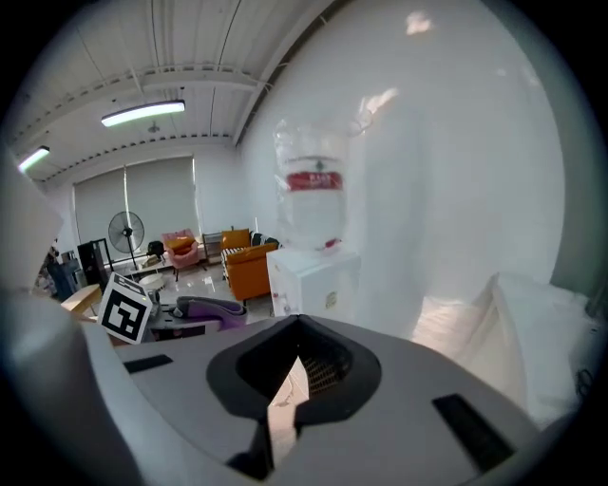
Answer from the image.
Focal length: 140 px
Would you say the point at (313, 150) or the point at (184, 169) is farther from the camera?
point at (184, 169)
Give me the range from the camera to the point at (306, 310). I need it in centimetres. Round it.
42
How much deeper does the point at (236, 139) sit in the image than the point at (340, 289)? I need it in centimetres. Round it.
219
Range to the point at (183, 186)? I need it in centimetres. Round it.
262
